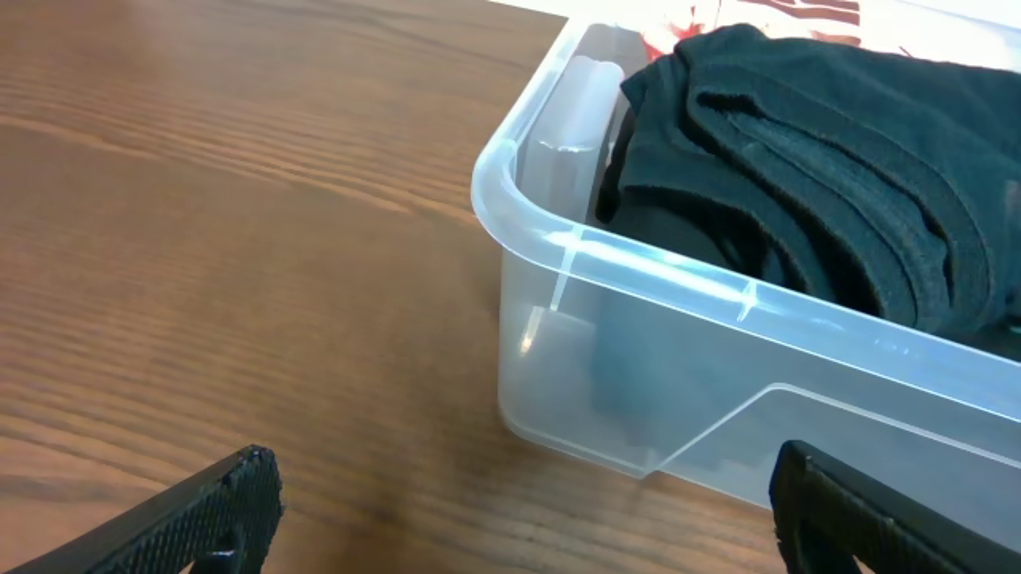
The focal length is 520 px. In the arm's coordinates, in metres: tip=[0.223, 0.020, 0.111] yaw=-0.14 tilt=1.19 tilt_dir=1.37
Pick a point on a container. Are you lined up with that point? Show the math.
Container: at (670, 303)
Going straight down, the gripper lands: below the picture
Gap right in the picture ≈ 0.037 m
Gap up in the picture ≈ 0.040 m
Picture right, in the arm's axes = (cos(yaw), sin(yaw)) = (cos(-0.14), sin(-0.14)) = (0.990, -0.140)
Picture up, in the arm's axes = (-sin(yaw), cos(yaw)) = (0.140, 0.990)
Move = gap right × picture right + gap up × picture up = 0.037 × (0.990, -0.140) + 0.040 × (0.140, 0.990) = (0.042, 0.034) m
Goal = tip + move = (0.223, 0.020) + (0.042, 0.034) = (0.265, 0.054) m
Distance to move = √(0.042² + 0.034²) = 0.054 m
Lined up (within 0.02 m)? 0.054 ≥ 0.02, so no
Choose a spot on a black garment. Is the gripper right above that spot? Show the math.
Black garment: at (814, 160)
Going straight down, the gripper lands: below the picture
Gap right in the picture ≈ 0.096 m
Gap up in the picture ≈ 0.101 m
Picture right, in the arm's axes = (cos(yaw), sin(yaw)) = (cos(-0.14), sin(-0.14)) = (0.990, -0.140)
Picture up, in the arm's axes = (-sin(yaw), cos(yaw)) = (0.140, 0.990)
Move = gap right × picture right + gap up × picture up = 0.096 × (0.990, -0.140) + 0.101 × (0.140, 0.990) = (0.109, 0.087) m
Goal = tip + move = (0.223, 0.020) + (0.109, 0.087) = (0.332, 0.107) m
Distance to move = √(0.109² + 0.087²) = 0.139 m
Lined up (within 0.02 m)? 0.139 ≥ 0.02, so no
